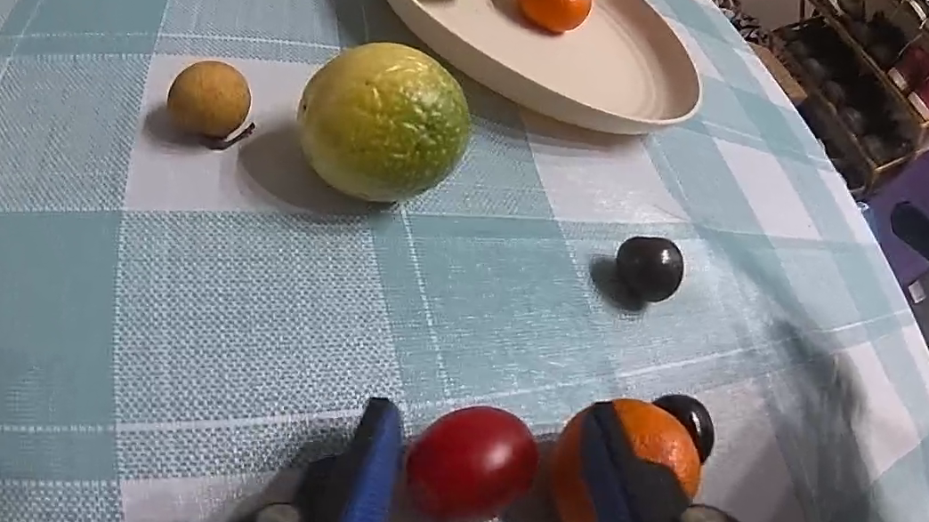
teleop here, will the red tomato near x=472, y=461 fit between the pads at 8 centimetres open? yes
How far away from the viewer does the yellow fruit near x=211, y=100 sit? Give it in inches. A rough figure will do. The z-distance from the camera to the yellow fruit near x=211, y=100 is 7 inches.
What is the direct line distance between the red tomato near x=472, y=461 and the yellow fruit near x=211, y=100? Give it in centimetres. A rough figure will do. The yellow fruit near x=211, y=100 lies at a distance from the red tomato near x=472, y=461 of about 15 centimetres.
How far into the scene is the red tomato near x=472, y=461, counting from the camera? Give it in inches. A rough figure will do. From the lens, the red tomato near x=472, y=461 is about 5 inches away.
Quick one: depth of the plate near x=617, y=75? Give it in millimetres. The distance from the camera to the plate near x=617, y=75 is 343 millimetres.
